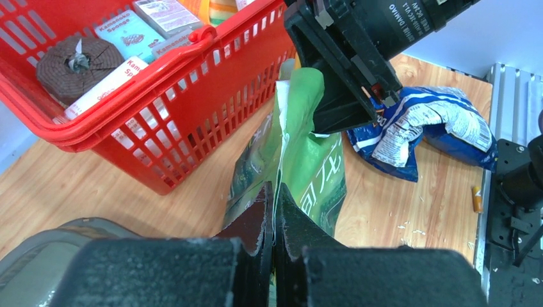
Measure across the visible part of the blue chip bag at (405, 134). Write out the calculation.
Physical size ≈ 21.3 cm
Opposite edges: (351, 142), (486, 124)
Apparent size = √((486 - 351)² + (142 - 124)²) = 136 px
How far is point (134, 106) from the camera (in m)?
0.22
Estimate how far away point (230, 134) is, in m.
0.46
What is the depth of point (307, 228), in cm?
8.7
